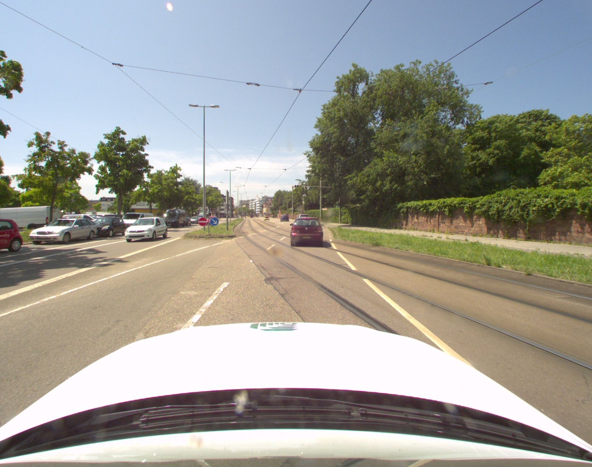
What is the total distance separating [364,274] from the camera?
746cm

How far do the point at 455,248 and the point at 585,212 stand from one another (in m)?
6.22

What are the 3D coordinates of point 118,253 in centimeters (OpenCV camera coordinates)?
(-703, 78, 1079)

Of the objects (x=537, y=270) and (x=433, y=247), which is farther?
(x=433, y=247)

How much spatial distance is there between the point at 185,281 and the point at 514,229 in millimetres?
17487

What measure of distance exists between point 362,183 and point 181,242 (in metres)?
18.9

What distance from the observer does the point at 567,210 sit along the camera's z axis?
14.0 m

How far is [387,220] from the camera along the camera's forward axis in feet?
98.1

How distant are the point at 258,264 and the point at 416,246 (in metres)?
7.10

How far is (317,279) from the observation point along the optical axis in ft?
22.8

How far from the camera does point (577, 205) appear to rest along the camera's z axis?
13.0 meters

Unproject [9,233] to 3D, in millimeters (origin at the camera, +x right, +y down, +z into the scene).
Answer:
(-12329, 26, 11284)

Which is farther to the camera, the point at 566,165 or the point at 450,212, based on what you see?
the point at 566,165

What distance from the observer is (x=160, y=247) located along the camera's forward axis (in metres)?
13.0

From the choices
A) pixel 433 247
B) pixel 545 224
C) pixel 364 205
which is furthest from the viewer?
pixel 364 205

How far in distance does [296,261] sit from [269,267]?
1.31 metres

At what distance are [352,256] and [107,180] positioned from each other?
2467cm

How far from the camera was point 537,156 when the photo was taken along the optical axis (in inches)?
2250

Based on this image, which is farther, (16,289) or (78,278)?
(78,278)

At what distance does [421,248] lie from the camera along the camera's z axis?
1226 centimetres

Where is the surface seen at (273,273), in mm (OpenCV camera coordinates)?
(-627, 1016, 7529)

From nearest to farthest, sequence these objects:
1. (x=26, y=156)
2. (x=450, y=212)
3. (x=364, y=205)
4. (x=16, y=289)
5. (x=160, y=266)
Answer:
(x=16, y=289) → (x=160, y=266) → (x=26, y=156) → (x=450, y=212) → (x=364, y=205)

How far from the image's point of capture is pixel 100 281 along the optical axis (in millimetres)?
6305
